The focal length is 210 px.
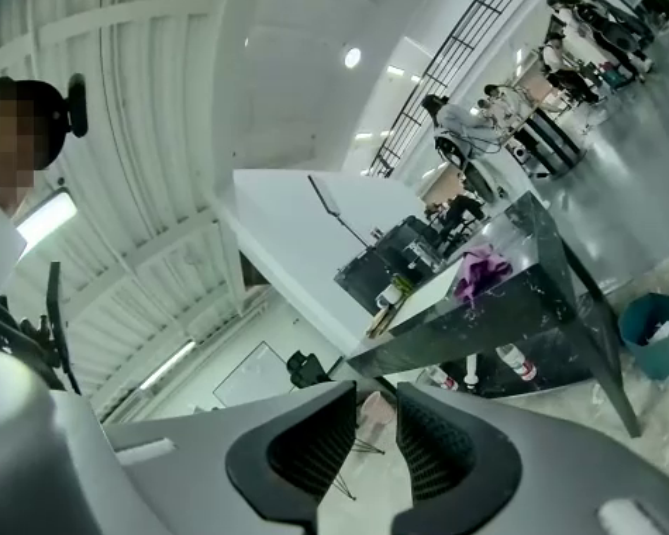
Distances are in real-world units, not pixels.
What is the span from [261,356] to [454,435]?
3.883 m

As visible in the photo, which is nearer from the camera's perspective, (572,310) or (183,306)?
(572,310)

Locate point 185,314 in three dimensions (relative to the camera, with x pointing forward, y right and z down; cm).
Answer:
(320.5, -246.0, 72.4)

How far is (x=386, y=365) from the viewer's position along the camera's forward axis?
2.587 ft

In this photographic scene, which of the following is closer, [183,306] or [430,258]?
[430,258]

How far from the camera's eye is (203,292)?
335.1 cm

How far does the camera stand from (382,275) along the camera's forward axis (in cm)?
205.5

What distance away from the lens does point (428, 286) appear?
2.732 feet

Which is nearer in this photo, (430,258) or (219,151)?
(430,258)

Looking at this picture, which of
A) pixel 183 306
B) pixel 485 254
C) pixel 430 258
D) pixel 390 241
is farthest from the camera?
pixel 183 306

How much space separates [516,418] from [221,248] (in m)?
3.057

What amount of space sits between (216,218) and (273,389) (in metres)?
2.661

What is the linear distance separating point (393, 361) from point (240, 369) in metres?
3.370

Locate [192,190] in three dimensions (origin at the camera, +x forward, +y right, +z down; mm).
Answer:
(1993, -1456, -775)

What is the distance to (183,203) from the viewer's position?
2.008 meters

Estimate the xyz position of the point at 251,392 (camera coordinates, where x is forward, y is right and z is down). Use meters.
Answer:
(3.107, -1.401, 1.962)

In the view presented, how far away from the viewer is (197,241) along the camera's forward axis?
2488 millimetres

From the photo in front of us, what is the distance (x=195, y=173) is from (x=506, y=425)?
2528 mm

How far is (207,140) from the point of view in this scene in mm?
1521

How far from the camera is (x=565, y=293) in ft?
0.804

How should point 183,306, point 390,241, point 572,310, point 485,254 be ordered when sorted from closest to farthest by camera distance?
point 572,310 → point 485,254 → point 390,241 → point 183,306

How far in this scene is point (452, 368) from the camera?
3.211 ft

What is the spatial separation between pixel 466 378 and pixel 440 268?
0.527 metres
